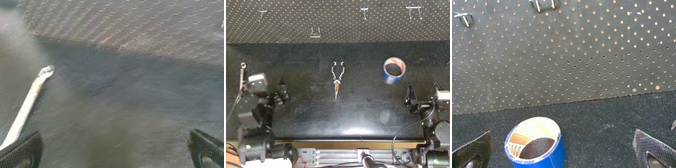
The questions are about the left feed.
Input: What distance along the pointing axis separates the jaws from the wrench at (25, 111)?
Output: about 157 millimeters
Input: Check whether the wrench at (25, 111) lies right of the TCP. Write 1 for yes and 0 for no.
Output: 0
